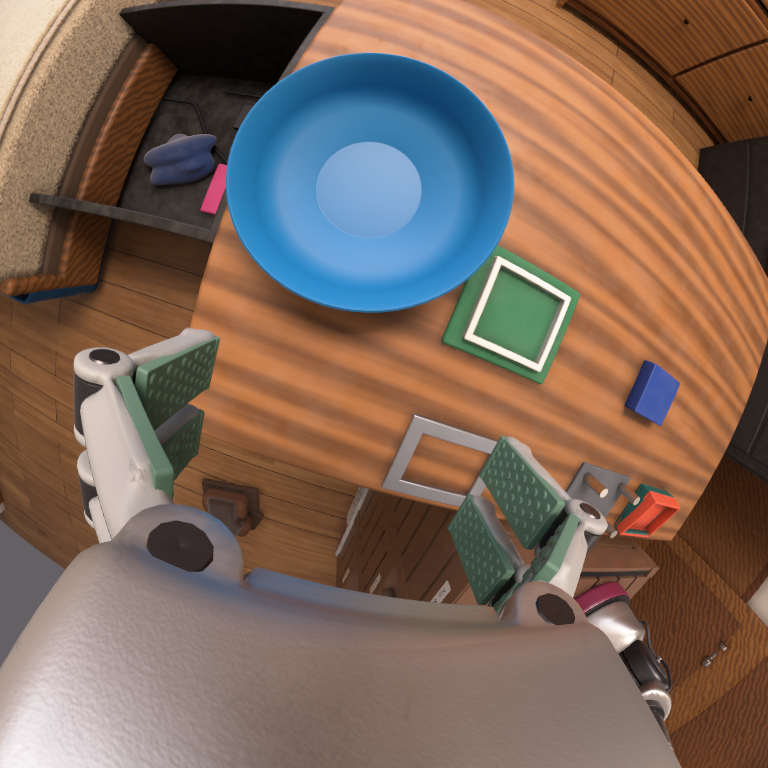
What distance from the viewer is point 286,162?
286 mm

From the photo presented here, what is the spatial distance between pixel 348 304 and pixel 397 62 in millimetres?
249

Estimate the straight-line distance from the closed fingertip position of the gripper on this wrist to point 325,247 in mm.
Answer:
259

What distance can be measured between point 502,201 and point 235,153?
0.25 m

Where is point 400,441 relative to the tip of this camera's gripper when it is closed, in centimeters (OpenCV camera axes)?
(3.5, 4.7, 28.8)

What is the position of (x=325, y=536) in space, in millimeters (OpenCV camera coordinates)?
(-264, 689, 1406)

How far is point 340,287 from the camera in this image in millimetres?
312

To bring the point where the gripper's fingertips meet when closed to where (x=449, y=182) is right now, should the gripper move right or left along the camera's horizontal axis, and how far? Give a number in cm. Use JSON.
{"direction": "right", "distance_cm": 8.3}

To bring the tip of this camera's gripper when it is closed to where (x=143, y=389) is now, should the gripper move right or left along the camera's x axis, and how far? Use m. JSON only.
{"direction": "left", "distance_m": 0.043}

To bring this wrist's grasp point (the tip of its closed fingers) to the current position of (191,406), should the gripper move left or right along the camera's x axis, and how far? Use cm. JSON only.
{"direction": "left", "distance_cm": 5.8}

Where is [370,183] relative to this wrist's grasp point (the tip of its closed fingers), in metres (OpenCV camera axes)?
(0.000, -0.236, 0.188)

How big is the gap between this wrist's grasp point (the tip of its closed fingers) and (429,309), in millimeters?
272

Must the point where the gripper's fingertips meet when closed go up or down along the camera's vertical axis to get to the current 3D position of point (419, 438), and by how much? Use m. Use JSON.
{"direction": "down", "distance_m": 0.042}

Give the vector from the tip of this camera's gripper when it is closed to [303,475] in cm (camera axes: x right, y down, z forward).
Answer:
(-30.9, 34.4, 117.3)

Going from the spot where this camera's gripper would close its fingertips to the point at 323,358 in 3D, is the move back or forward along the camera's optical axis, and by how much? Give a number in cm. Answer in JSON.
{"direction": "forward", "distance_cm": 24.9}

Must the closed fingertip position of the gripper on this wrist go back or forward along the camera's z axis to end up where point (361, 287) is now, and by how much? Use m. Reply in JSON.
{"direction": "forward", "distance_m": 0.193}

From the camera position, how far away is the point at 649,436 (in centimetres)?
45.7

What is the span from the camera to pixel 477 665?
28 millimetres

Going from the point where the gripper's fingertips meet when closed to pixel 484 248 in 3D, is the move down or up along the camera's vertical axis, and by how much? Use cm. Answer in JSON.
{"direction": "up", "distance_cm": 14.8}

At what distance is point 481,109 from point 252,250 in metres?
0.25
